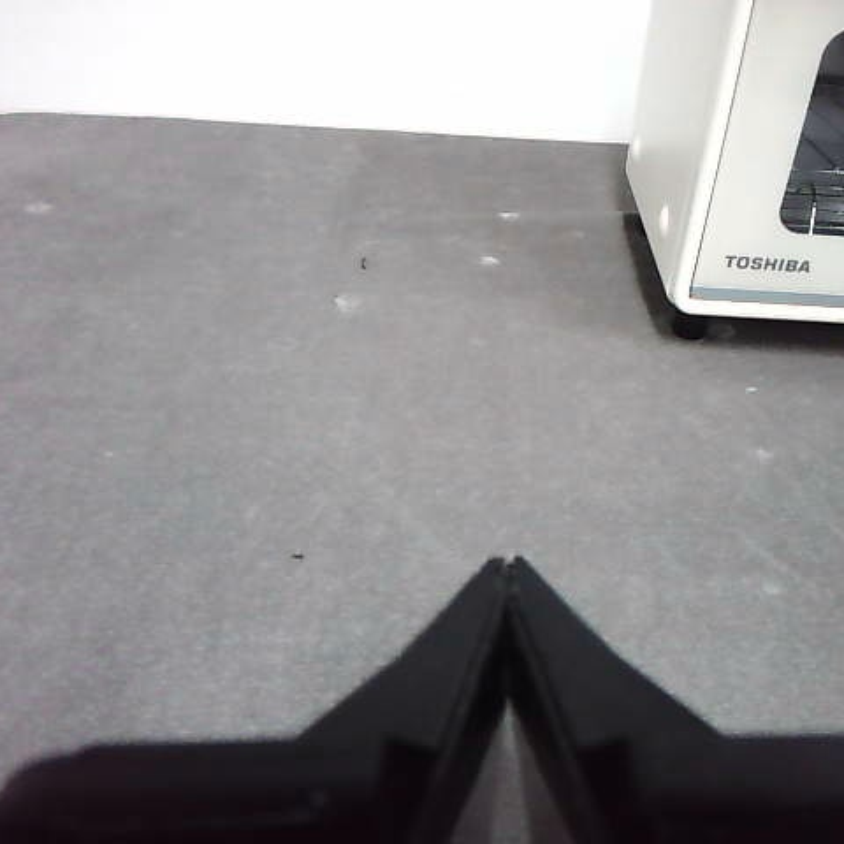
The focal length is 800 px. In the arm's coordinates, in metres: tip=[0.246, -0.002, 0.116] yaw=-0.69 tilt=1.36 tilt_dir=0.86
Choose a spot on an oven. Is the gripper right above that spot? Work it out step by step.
Oven: pixel (713, 159)
Where the gripper would land: below the picture
Gap right in the picture ≈ 0.090 m
Gap up in the picture ≈ 0.268 m
Picture right, in the arm's axes = (cos(yaw), sin(yaw)) = (cos(-0.69), sin(-0.69)) = (0.771, -0.637)
Picture up, in the arm's axes = (-sin(yaw), cos(yaw)) = (0.637, 0.771)
Move = gap right × picture right + gap up × picture up = 0.090 × (0.771, -0.637) + 0.268 × (0.637, 0.771) = (0.240, 0.149) m
Target = tip + move = (0.246, -0.002) + (0.240, 0.149) = (0.486, 0.147) m
Distance to move = √(0.240² + 0.149²) = 0.282 m
Lined up (within 0.02 m)? 0.282 ≥ 0.02, so no
